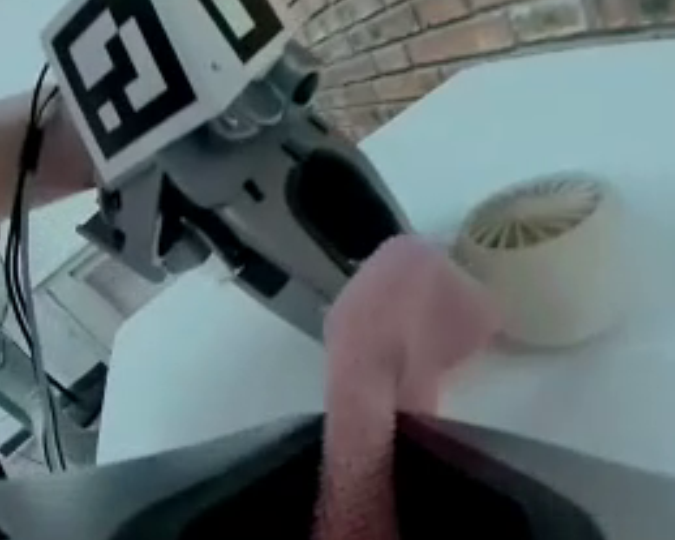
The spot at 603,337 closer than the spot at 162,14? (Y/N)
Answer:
N
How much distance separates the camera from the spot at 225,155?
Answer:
14.0 centimeters
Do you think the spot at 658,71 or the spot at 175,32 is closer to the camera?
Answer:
the spot at 175,32
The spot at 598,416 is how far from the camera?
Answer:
11.5 centimeters
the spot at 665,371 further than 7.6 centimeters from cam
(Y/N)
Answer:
Y
